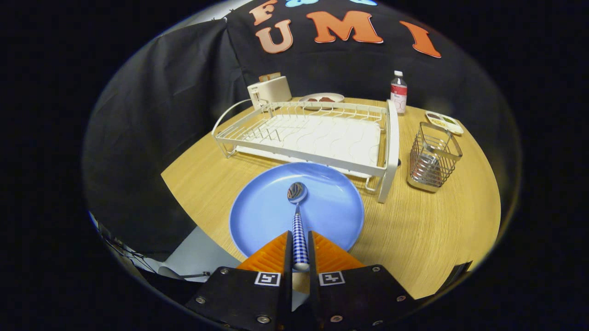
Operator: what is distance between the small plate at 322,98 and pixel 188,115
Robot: Approx. 85.4 centimeters.
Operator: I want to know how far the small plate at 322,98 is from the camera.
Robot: Approx. 57.8 centimeters.
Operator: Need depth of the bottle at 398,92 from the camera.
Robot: Approx. 33.9 centimeters.
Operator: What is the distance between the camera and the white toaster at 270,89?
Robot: Approx. 52.2 centimeters.
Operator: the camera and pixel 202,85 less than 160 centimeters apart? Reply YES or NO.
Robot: YES.
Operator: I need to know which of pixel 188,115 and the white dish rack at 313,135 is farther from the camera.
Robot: Pixel 188,115.
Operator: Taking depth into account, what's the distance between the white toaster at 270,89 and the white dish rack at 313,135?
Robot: Approx. 35.3 centimeters.
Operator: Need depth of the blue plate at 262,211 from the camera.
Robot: Approx. 22.7 centimeters.
